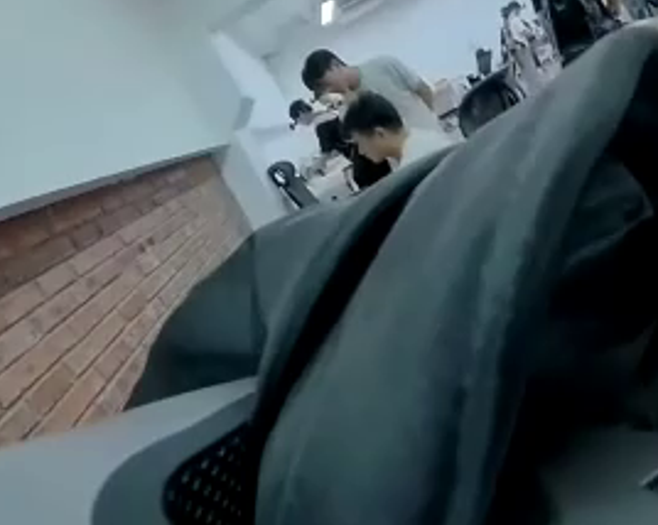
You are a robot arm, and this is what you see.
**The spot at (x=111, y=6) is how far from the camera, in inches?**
Approx. 46.8 inches

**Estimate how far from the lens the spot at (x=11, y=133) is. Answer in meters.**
Approx. 0.566 meters

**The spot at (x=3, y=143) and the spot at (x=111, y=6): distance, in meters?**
Approx. 1.125 meters

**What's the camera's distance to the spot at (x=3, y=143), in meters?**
Approx. 0.544 meters

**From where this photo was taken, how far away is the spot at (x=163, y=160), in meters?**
Approx. 1.192 meters

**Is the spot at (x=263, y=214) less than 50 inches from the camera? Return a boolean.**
False

